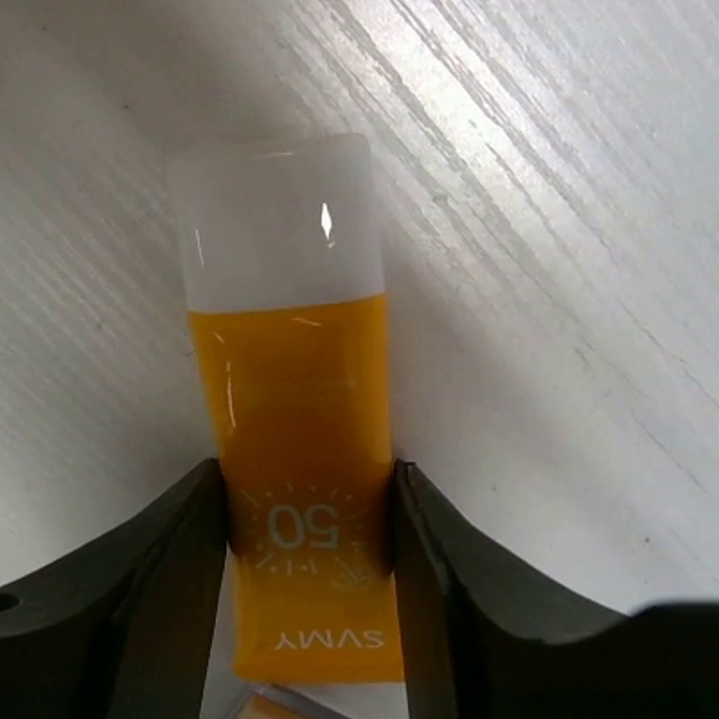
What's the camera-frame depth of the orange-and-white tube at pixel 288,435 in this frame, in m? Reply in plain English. The estimated depth of the orange-and-white tube at pixel 288,435 from the camera is 0.131m.
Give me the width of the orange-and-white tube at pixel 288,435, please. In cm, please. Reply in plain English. A gripper closing on the orange-and-white tube at pixel 288,435 needs an opening of about 3.4cm.
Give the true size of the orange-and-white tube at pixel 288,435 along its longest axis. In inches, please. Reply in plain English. A ruler laid along the orange-and-white tube at pixel 288,435 would read about 4.2in.
